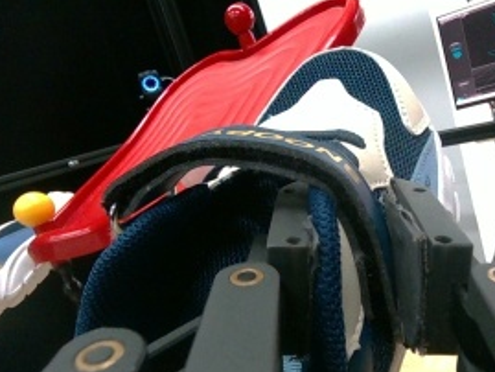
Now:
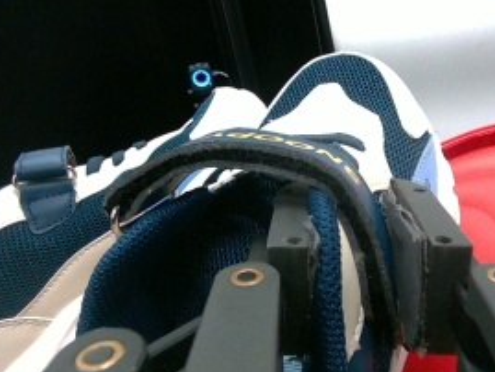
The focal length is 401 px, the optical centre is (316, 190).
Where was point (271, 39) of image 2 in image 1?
[213, 48]
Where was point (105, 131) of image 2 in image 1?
[63, 132]
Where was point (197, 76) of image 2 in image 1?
[147, 82]
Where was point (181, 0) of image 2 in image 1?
[126, 16]
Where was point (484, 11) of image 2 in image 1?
[396, 8]
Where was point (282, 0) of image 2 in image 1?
[220, 13]
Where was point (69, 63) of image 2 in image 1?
[24, 72]
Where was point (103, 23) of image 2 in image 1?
[55, 36]
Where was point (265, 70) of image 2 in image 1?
hidden
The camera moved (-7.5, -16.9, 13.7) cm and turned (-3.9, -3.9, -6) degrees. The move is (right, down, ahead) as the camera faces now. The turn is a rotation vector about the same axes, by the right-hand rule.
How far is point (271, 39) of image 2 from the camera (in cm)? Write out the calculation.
Match in image 1: (213, 48)
Lens distortion: small
With the camera's turn undone = (213, 48) rotated by (3.9, 3.9, 6) degrees = (256, 10)
Shift in y = 10 − 39 = -29 px
Pixels from centre = 10 − 190 = -180 px
Depth = (focal length × move down − pixels from centre × move ahead) / shift = (401 × (-16.9) − (-180) × 13.7) / (-29) = (-6776.9 − (-2466)) / (-29) = -4310.9 / (-29) = 148.7 cm
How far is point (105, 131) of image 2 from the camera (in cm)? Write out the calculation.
Match in image 1: (63, 132)
Lens distortion: small
With the camera's turn undone = (63, 132) rotated by (3.9, 3.9, 6) degrees = (105, 82)
Shift in y = 82 − 131 = -49 px
Pixels from centre = 82 − 190 = -108 px
Depth = (focal length × move down − pixels from centre × move ahead) / shift = (401 × (-16.9) − (-108) × 13.7) / (-49) = (-6776.9 − (-1479.6)) / (-49) = -5297.3 / (-49) = 108.1 cm
